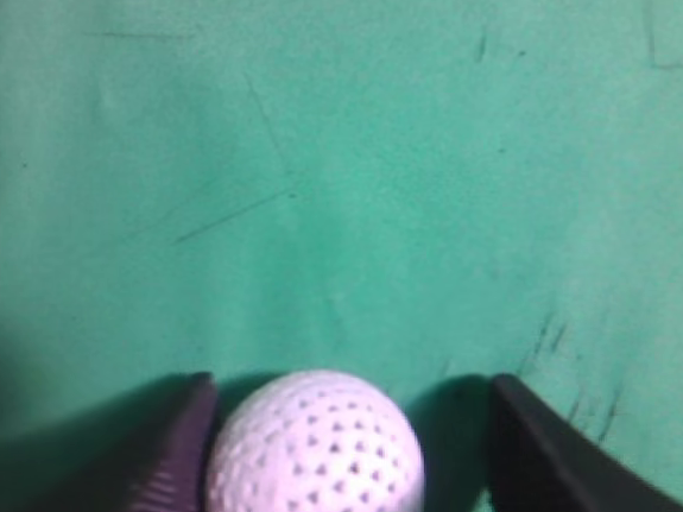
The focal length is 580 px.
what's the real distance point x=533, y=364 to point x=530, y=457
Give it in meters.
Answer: 0.045
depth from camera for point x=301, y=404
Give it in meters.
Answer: 0.108
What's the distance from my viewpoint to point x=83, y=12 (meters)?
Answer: 0.140
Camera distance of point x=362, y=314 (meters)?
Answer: 0.133
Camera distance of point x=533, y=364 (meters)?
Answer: 0.130
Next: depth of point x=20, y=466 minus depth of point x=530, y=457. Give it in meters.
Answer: 0.052
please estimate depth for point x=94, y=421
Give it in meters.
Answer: 0.138
